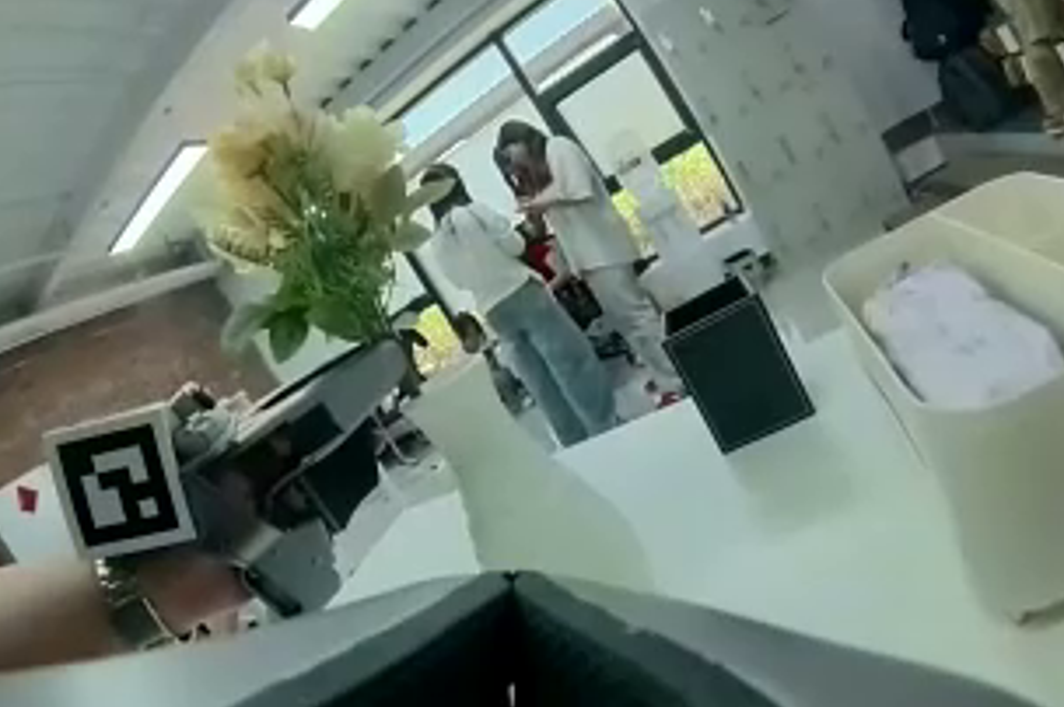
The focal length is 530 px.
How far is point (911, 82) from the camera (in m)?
2.607
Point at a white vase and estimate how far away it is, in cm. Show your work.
Pixel: (516, 488)
Opposite edges: (480, 555), (572, 469)
Span in pixels = √((572 − 480)² + (555 − 469)²) = 126 px
Actual span ≈ 7.6 cm
Distance = focal length × actual span ÷ span in pixels = 530 × 7.6 ÷ 126 = 32.0 cm
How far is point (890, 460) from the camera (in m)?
0.297
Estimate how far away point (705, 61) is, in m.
2.816
